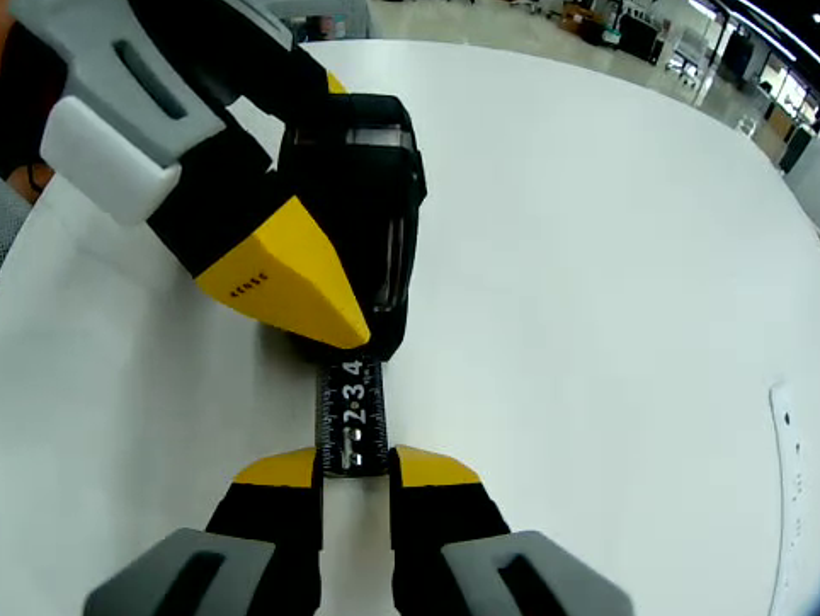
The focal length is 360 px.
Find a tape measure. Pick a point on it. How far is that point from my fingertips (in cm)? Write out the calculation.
Where the fingertips would meet: at (372, 444), depth ≈ 12.5 cm
Tape measure: at (353, 446), depth ≈ 11.1 cm
Forward = object depth − fingertip depth = 11.1 − 12.5 = -1.4 cm
Right of the fingertips ≈ -0.7 cm
Down from the fingertips ≈ -0.6 cm
Total distance = √(forward² + right² + down²) = √((-1.4)² + (-0.7)² + (-0.6)²) = 1.7 cm
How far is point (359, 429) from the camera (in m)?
0.114
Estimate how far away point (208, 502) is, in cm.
11.1
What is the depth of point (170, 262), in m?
0.174
